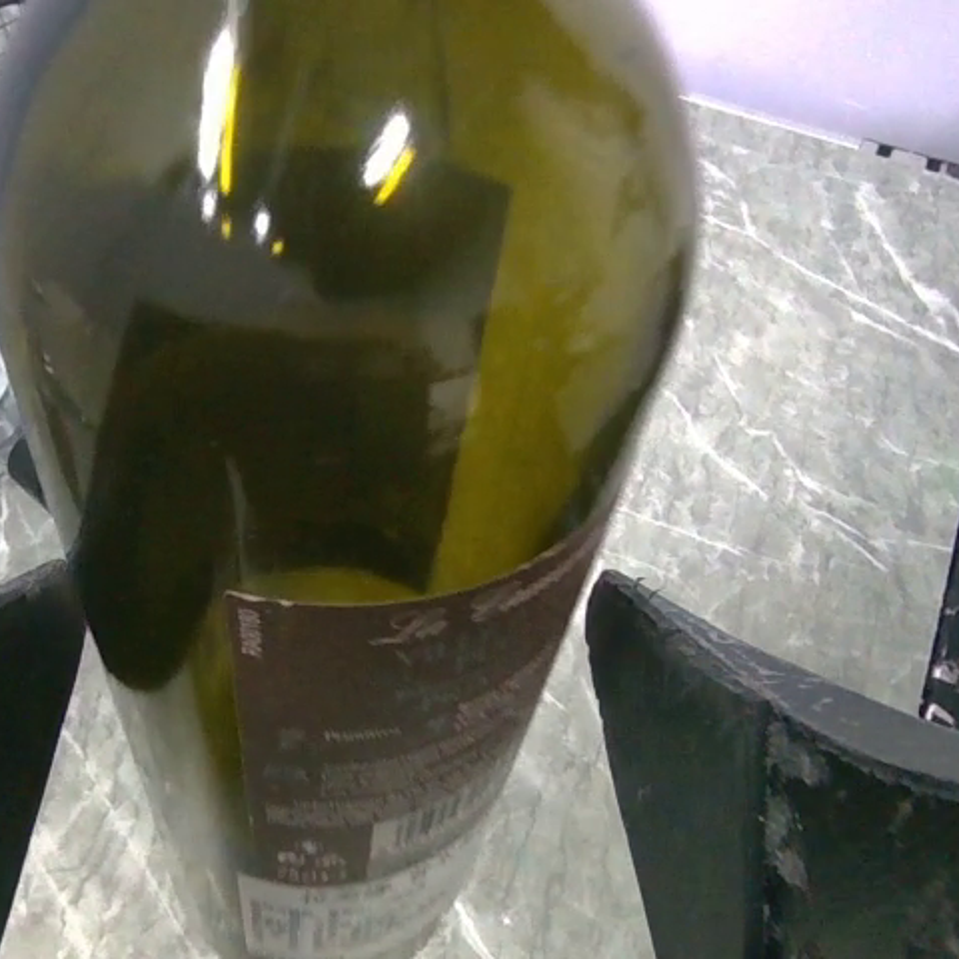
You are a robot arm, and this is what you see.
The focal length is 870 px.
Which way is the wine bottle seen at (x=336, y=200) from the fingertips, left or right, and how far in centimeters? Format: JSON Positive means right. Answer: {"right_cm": 0.4}
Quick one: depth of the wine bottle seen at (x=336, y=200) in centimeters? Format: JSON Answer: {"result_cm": 6.9}
